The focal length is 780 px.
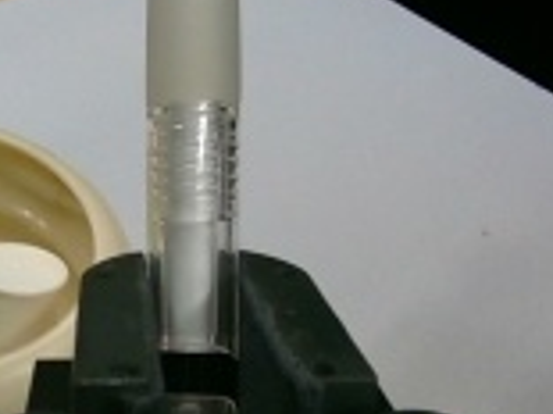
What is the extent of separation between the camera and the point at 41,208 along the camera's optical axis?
0.687 ft

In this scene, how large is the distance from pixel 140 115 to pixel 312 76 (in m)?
0.114

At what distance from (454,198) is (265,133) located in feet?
0.332

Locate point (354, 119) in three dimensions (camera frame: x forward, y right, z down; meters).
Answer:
(0.442, 0.040, -0.047)

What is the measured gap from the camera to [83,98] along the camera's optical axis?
0.387 m

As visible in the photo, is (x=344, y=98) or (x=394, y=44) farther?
(x=394, y=44)

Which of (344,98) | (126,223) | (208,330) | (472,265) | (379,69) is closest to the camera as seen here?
(208,330)

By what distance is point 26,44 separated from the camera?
0.404 meters

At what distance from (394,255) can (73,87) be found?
7.03 inches

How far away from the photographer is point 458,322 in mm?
359

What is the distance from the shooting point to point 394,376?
0.325 metres

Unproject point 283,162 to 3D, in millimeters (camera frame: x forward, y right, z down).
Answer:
(399, 2, -22)

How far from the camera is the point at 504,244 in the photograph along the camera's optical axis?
40.7cm

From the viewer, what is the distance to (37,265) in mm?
192

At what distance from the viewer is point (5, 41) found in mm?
400

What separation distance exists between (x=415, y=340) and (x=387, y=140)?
13.1 centimetres

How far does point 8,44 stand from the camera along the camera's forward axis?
15.72 inches

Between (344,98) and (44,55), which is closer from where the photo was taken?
(44,55)

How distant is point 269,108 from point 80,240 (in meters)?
0.239

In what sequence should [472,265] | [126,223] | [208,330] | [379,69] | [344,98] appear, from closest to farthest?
[208,330] < [126,223] < [472,265] < [344,98] < [379,69]

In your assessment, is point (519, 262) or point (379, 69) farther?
point (379, 69)

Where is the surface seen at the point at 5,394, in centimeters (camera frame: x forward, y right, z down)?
(15.9, -5.9, 4.1)

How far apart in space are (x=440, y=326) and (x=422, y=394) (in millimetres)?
40
